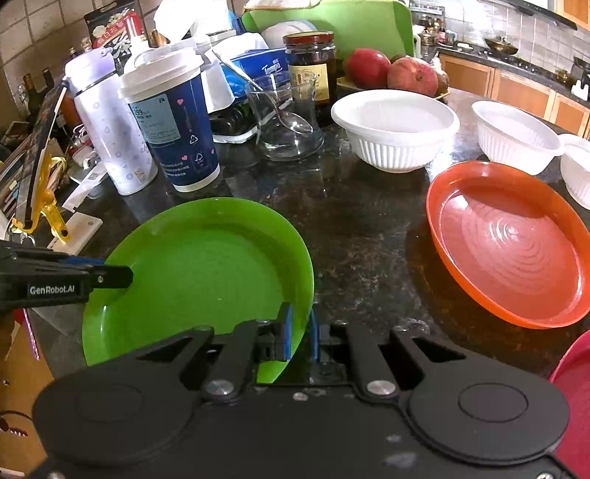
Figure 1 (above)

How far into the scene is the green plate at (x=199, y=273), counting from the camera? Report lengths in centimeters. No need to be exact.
approximately 19 cm
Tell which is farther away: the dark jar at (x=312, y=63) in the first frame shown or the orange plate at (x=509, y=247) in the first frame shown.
the dark jar
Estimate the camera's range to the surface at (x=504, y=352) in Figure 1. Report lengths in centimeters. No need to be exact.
approximately 14 cm
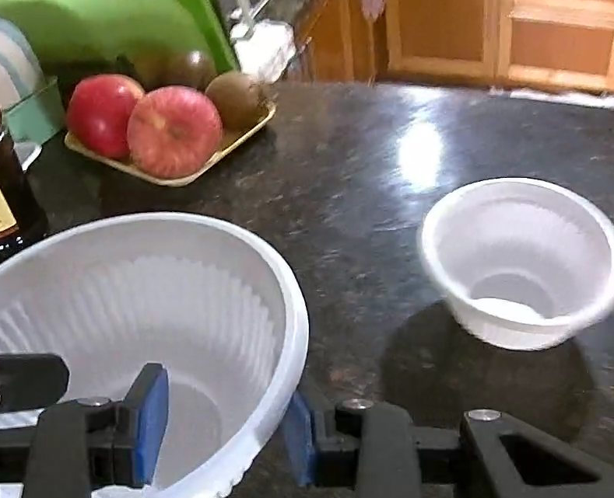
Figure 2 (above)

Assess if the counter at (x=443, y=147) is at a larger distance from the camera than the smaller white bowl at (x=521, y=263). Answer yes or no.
yes
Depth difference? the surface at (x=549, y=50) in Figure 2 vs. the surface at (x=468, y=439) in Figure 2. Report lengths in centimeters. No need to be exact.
approximately 231 cm
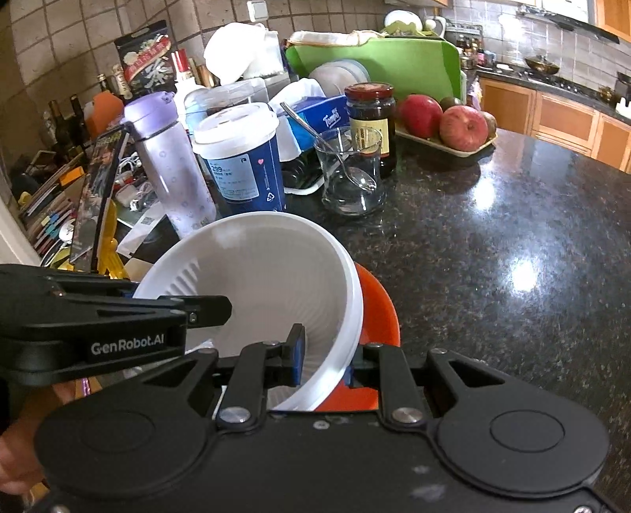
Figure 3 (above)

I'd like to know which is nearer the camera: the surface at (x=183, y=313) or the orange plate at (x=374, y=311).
the surface at (x=183, y=313)
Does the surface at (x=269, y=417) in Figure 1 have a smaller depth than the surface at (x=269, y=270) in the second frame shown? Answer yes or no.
yes
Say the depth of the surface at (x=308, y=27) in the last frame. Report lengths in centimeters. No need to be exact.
approximately 101 cm
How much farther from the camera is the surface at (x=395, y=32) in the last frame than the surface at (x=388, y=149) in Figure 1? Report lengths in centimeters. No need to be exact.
116 cm
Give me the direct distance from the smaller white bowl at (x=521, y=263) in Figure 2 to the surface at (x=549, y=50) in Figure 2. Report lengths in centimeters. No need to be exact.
approximately 240 cm
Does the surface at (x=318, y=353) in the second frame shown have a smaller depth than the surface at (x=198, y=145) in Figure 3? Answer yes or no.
no
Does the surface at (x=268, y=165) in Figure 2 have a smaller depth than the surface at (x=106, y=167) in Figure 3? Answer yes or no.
no
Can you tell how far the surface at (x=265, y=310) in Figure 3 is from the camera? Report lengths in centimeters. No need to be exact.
approximately 17 cm
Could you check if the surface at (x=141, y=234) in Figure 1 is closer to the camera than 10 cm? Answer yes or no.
no
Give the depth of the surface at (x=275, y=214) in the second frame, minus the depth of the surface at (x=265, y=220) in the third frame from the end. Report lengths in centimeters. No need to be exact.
26 cm
